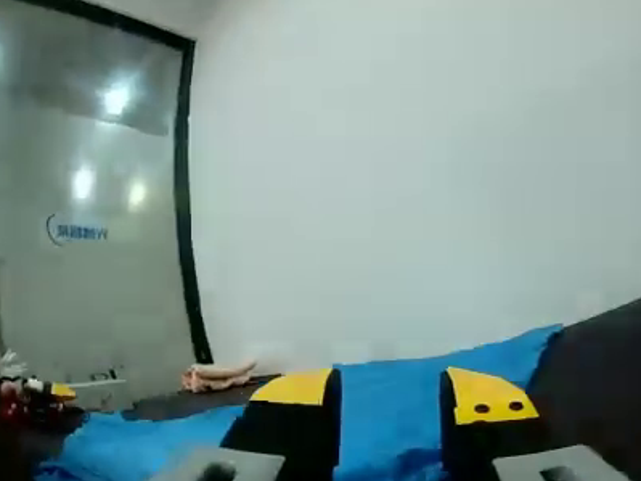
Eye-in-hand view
What is the distance between the surface at (555, 176) and the surface at (326, 242), measured point to point? -> 50.6cm
Looking at this photo, what's the depth of the surface at (174, 147)? -> 134.8cm
depth of the surface at (357, 362) -> 72.8cm
depth from camera for the surface at (326, 242) -> 78.6cm
What is the depth value of the surface at (551, 176)? -> 45.2cm
Camera distance of the surface at (383, 57)? -> 68.8cm
How far from the camera would you say the surface at (555, 176) is? -> 44.8cm
how far is it the surface at (357, 362) to the surface at (383, 57) -> 69.7cm
